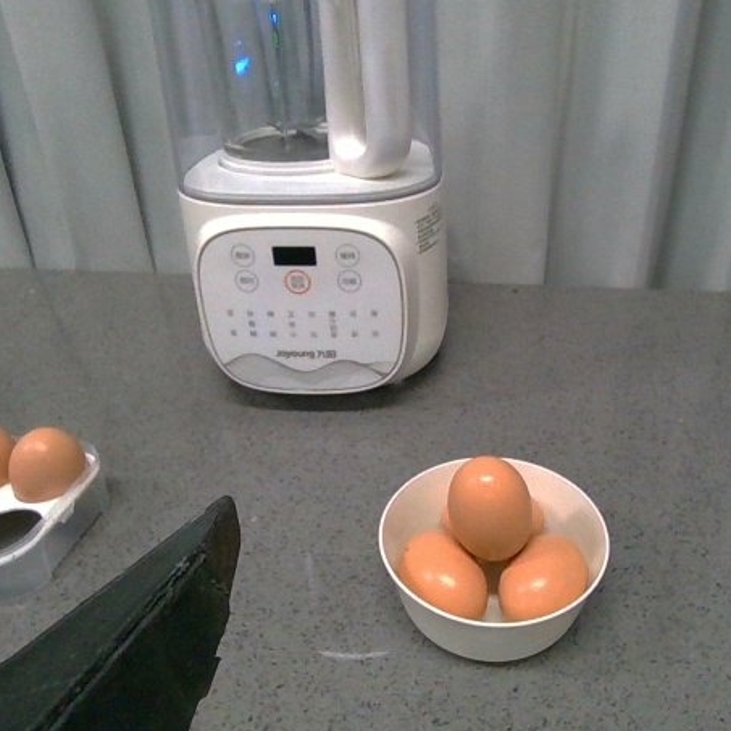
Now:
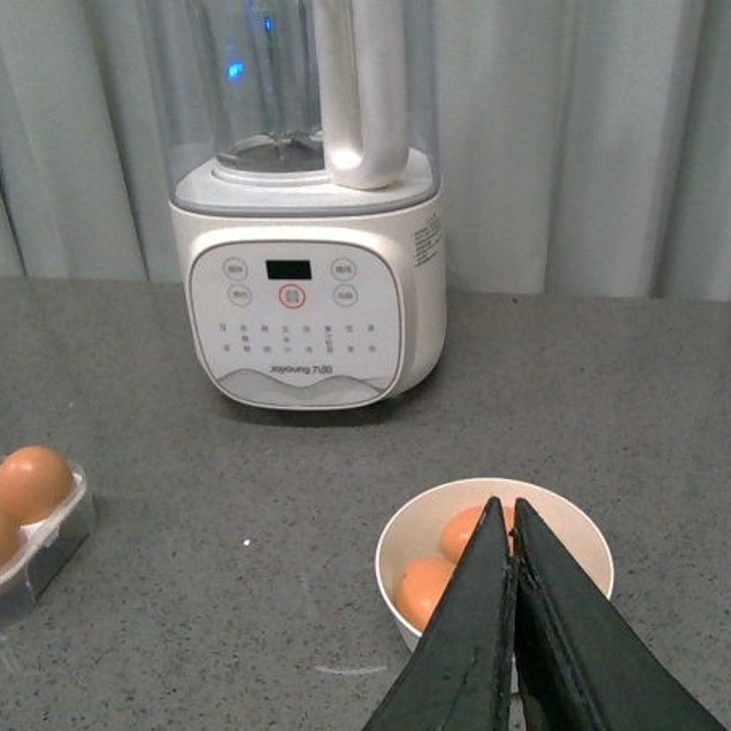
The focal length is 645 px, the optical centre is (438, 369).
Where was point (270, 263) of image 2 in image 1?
[276, 250]
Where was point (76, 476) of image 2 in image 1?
[89, 457]
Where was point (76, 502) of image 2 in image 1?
[89, 481]
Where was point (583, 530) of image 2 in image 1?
[580, 507]
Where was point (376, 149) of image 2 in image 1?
[379, 139]
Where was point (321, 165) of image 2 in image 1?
[326, 155]
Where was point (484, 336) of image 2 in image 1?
[485, 325]
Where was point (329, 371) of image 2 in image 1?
[334, 356]
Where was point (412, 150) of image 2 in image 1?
[414, 141]
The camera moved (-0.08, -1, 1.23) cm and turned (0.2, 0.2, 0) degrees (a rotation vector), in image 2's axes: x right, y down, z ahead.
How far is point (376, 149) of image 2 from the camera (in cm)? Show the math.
In image 1: (379, 139)
Lens distortion: small
Without the rotation = (379, 139) rotated by (-0.2, -0.2, 0) degrees = (377, 141)
Shift in y = 141 - 149 = -8 px, too small to triangulate
Depth by eye ≈ 41.3 cm
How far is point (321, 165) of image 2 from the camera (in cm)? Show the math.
In image 1: (326, 155)
Lens distortion: small
Without the rotation = (326, 155) rotated by (-0.2, -0.2, 0) degrees = (324, 157)
Shift in y = 157 - 165 = -8 px, too small to triangulate
Depth by eye ≈ 45.8 cm
